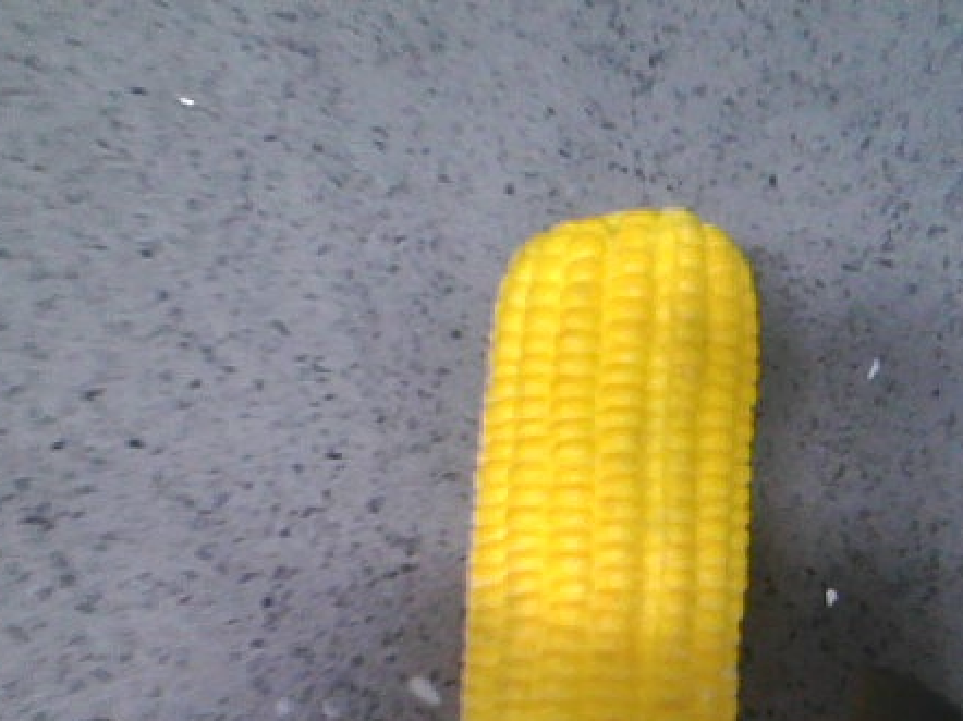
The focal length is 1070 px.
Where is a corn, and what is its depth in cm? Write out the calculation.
Pixel: (613, 484)
Edges: (468, 622), (736, 636)
Size in the image = sqrt((736 - 468)**2 + (636 - 622)**2) = 268 px
Real size ~ 4.7 cm
Depth = focal length * real size / size in the image = 1070 * 4.7 / 268 = 18.8 cm
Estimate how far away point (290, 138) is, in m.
0.244
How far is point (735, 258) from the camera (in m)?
0.202
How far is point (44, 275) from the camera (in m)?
0.235
